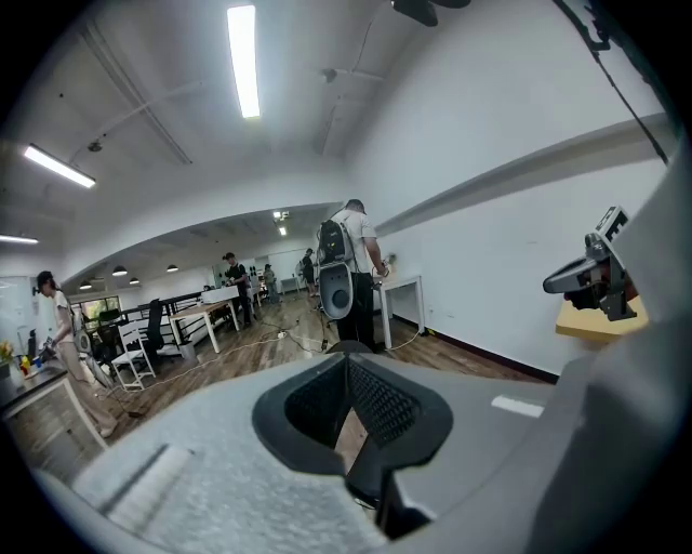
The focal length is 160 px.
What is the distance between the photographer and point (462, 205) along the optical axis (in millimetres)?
1179

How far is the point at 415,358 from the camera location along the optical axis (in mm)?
1485

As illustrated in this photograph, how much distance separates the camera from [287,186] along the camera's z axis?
103.39 inches

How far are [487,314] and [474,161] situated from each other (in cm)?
123.8

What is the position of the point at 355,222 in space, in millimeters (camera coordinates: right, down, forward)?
(96, -493, 1482)

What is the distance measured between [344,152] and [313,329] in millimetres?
3468

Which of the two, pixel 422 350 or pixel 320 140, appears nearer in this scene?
pixel 422 350

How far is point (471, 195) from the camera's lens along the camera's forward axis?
41.97 inches

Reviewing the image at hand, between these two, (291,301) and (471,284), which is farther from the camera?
(291,301)

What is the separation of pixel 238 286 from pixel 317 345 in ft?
8.318

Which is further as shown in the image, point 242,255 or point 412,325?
point 242,255

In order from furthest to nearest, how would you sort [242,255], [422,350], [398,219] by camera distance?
1. [242,255]
2. [398,219]
3. [422,350]

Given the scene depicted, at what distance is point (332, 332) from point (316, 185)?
2643 mm

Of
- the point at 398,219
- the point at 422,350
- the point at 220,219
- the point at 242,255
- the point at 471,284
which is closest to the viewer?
the point at 471,284

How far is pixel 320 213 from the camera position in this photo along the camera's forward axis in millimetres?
5349

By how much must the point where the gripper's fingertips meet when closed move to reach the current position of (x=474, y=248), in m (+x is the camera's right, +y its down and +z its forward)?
(1.099, -0.280, 1.063)

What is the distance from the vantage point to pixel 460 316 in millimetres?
1412

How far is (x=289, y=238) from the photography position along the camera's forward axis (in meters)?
5.751

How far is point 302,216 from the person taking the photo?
18.002ft

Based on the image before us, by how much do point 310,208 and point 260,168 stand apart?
1222 mm

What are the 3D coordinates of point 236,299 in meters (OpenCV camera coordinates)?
(-2.582, 0.582, 3.433)

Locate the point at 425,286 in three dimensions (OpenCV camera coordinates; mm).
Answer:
(973, 138, 1845)

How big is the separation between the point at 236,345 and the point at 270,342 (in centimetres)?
69.6

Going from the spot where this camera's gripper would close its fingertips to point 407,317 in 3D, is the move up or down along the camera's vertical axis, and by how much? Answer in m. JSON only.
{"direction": "down", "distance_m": 0.584}

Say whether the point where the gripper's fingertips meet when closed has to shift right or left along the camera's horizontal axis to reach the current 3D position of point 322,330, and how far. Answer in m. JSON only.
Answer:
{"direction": "left", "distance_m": 0.394}

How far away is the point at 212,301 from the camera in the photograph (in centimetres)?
267.9

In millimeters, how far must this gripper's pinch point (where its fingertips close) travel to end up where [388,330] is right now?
1839
